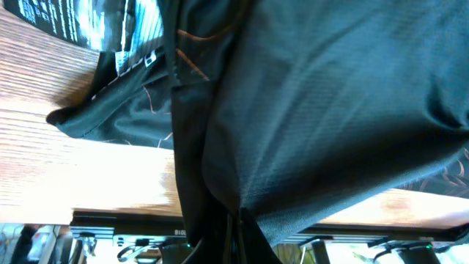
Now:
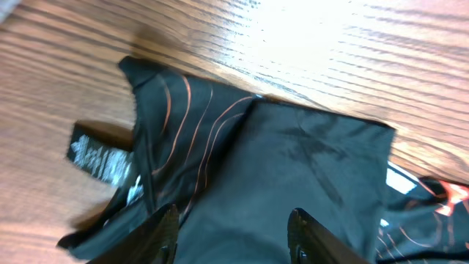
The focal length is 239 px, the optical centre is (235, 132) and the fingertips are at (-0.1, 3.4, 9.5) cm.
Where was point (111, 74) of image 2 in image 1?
out of view
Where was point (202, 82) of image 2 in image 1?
out of view
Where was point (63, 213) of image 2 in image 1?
[43, 88]
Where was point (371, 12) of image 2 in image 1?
out of view
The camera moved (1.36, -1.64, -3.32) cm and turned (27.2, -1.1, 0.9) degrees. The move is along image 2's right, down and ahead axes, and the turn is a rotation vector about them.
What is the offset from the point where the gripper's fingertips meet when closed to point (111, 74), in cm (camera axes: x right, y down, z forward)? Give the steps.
In image 1: out of view, so can't triangulate
Estimated depth ≈ 14.5 cm
Right of the camera = (x - centre x) · depth / focal length = (111 - 235) · 14.5 / 239 = -7.5 cm
Down from the camera = (y - centre y) · depth / focal length = (74 - 132) · 14.5 / 239 = -3.5 cm
From the fingertips = (right, down, depth) - fingertips = (-7.5, -3.5, 14.5) - (-0.1, 3.4, 9.5) = (-7.4, -6.9, 5.0) cm
Is that point where the fingertips would close? no
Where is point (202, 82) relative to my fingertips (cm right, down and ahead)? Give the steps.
In image 1: out of view, so can't triangulate
Estimated depth ≈ 14.9 cm
Right of the camera = (x - centre x) · depth / focal length = (202 - 235) · 14.9 / 239 = -2.1 cm
Down from the camera = (y - centre y) · depth / focal length = (82 - 132) · 14.9 / 239 = -3.1 cm
From the fingertips = (right, down, depth) - fingertips = (-2.1, -3.1, 14.9) - (-0.1, 3.4, 9.5) = (-2.0, -6.5, 5.4) cm
Is that point where the fingertips would close? no
